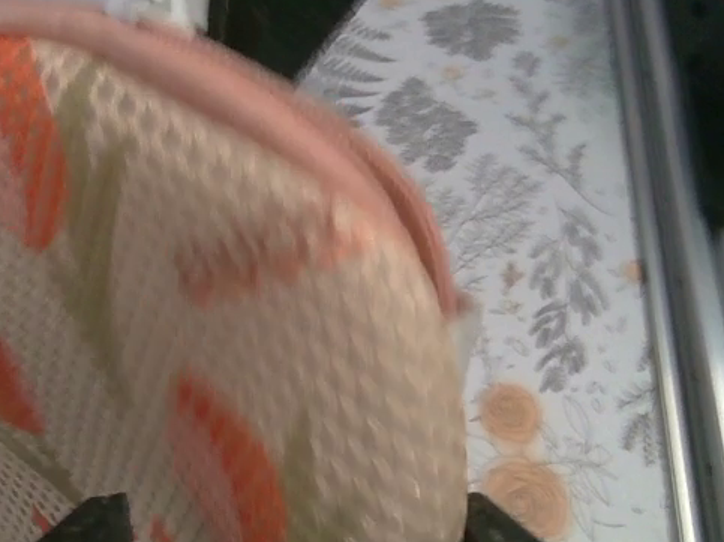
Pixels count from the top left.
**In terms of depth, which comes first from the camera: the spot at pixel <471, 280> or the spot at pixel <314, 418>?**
The spot at pixel <314, 418>

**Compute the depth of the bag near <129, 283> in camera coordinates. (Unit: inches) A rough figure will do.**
3in

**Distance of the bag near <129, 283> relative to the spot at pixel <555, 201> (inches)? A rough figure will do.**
13in

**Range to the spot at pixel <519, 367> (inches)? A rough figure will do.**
13in

